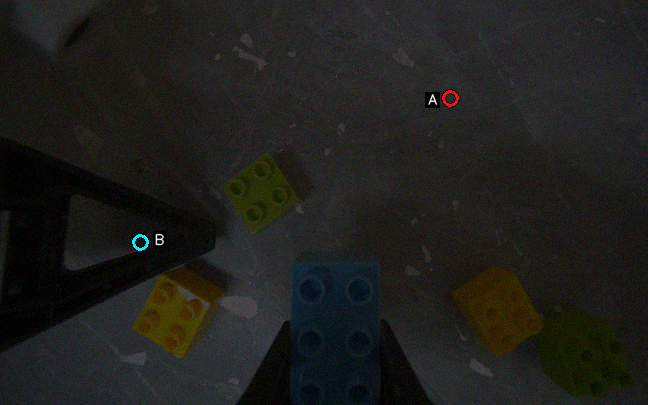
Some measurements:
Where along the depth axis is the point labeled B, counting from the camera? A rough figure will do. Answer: 144 mm.
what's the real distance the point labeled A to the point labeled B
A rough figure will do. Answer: 220 mm.
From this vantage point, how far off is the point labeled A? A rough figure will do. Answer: 151 mm.
